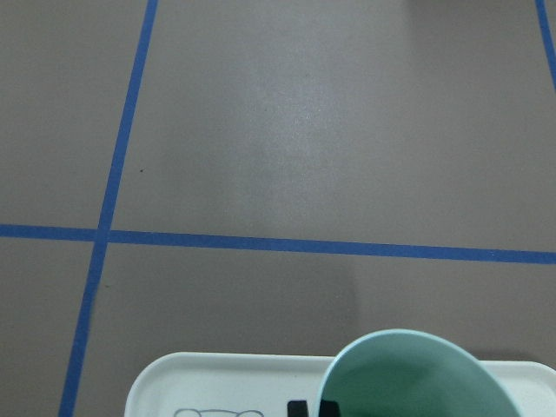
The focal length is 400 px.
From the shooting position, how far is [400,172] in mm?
344

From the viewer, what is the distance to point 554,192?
34.5cm

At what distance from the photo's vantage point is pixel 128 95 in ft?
1.17

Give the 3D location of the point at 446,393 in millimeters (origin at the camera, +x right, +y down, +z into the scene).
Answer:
(80, 88, 190)

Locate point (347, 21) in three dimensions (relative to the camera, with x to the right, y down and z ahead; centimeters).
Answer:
(6.8, -18.5, 39.8)

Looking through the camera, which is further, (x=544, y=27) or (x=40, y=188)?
(x=544, y=27)

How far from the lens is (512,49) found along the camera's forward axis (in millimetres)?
397

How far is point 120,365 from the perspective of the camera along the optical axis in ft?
0.92

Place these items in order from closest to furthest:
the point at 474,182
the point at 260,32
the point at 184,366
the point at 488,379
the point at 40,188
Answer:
1. the point at 488,379
2. the point at 184,366
3. the point at 40,188
4. the point at 474,182
5. the point at 260,32

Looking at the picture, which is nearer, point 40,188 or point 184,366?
point 184,366

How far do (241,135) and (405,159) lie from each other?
14.4 centimetres

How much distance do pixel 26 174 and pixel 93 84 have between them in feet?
0.32

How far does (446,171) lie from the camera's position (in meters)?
0.35

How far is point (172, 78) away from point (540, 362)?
0.38 meters

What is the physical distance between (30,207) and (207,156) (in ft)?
0.47

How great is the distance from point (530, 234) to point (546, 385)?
11.5 cm

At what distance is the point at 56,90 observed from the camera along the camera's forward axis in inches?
13.88

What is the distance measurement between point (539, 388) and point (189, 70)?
0.38m

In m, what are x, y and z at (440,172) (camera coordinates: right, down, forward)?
(0.140, -0.030, 0.346)

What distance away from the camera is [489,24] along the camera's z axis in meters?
0.41

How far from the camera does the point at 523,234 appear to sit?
0.33 meters

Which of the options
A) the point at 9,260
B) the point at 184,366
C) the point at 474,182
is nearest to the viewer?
the point at 184,366

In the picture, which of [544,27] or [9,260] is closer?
[9,260]
